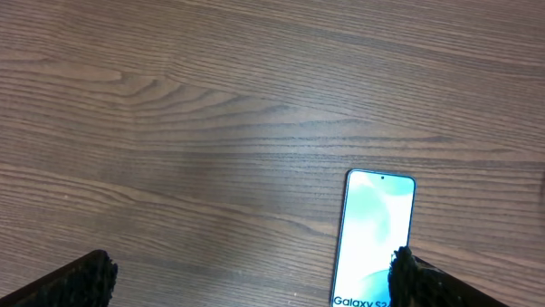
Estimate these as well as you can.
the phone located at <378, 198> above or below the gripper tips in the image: above
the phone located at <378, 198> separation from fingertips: 0.26 metres
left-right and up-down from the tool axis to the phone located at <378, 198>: 0.13 metres right, 0.10 metres down
